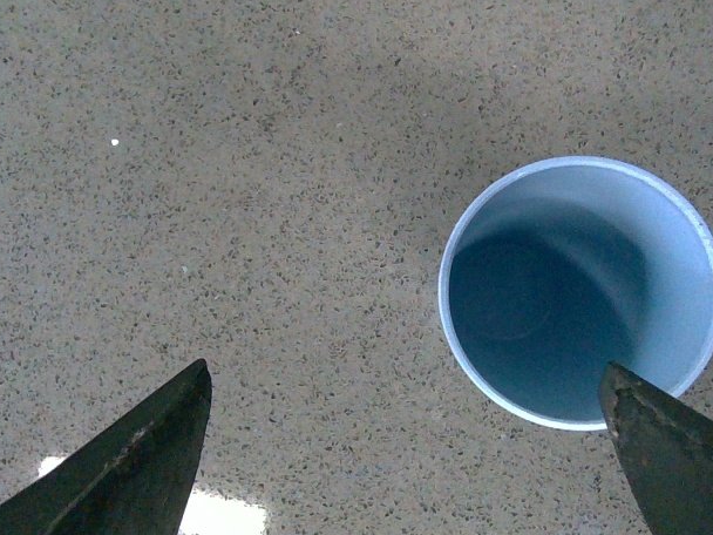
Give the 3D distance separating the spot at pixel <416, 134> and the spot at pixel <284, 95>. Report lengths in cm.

7.6 centimetres.

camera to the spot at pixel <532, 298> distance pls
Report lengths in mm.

233 millimetres.

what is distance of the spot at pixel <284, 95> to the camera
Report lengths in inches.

10.2 inches.

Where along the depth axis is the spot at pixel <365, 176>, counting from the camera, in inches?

9.8 inches.

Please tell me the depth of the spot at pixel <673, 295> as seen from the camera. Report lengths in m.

0.144 metres.

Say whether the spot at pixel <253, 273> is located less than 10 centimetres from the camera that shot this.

No.

